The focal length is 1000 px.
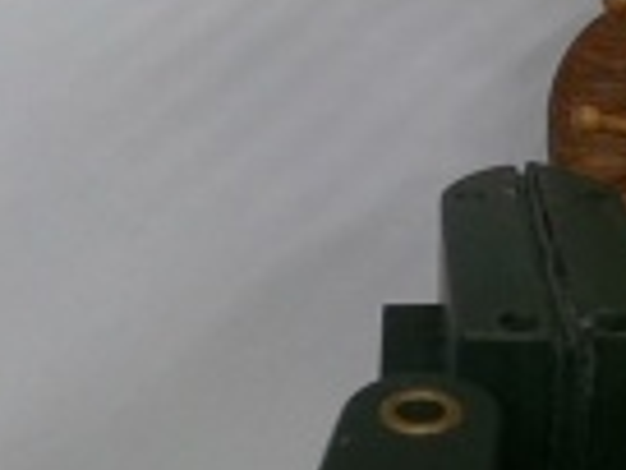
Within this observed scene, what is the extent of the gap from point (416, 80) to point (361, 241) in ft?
0.085

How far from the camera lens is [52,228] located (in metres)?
0.140

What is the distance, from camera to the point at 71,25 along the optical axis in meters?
0.157

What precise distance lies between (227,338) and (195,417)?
1.0 cm

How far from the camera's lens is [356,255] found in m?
0.128

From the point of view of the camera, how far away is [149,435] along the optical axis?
123mm

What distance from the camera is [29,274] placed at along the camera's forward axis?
137mm

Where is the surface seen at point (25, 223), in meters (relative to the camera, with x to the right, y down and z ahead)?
(-0.039, -0.002, 0.141)

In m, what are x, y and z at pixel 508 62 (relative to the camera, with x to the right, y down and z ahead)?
(0.028, -0.024, 0.137)

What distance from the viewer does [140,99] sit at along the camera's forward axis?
0.147 meters

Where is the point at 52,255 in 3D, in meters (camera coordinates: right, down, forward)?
(-0.034, 0.003, 0.137)

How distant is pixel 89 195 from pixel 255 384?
0.038 m

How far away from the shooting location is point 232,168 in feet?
0.454

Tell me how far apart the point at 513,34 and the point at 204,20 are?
46 millimetres

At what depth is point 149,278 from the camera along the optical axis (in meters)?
0.133

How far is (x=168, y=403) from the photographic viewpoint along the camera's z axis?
124 millimetres
